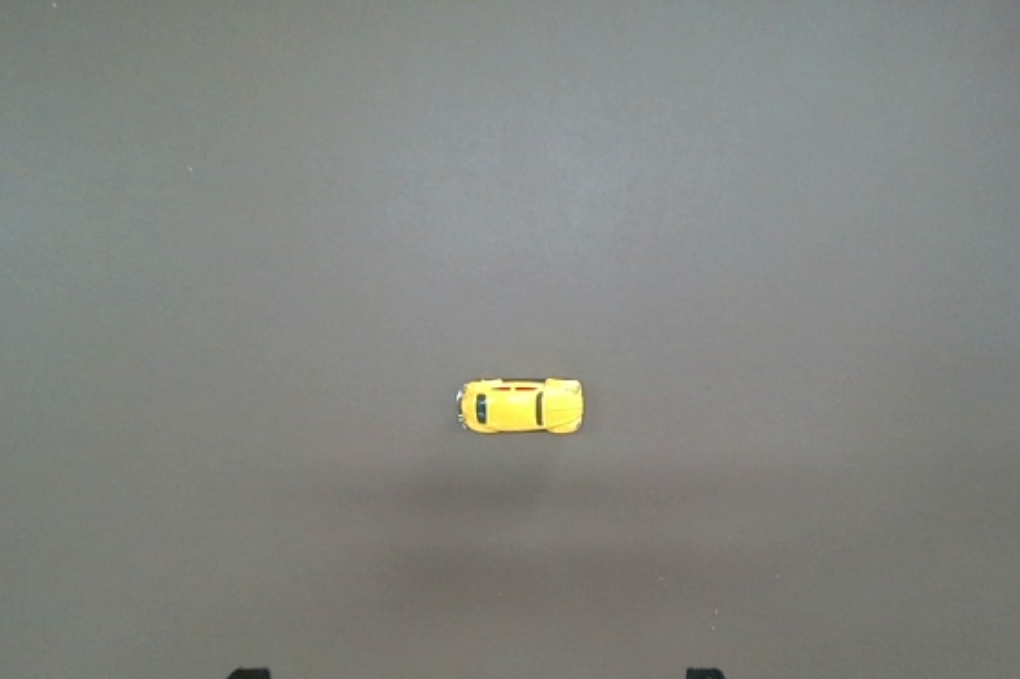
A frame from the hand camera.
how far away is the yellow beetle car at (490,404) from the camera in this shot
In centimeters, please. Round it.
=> Along the camera's viewing axis, the yellow beetle car at (490,404) is 60 centimeters out.
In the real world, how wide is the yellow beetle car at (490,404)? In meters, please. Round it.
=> The real width of the yellow beetle car at (490,404) is roughly 0.05 meters.
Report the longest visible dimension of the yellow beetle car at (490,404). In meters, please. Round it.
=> The longest measurement of the yellow beetle car at (490,404) is around 0.11 meters.
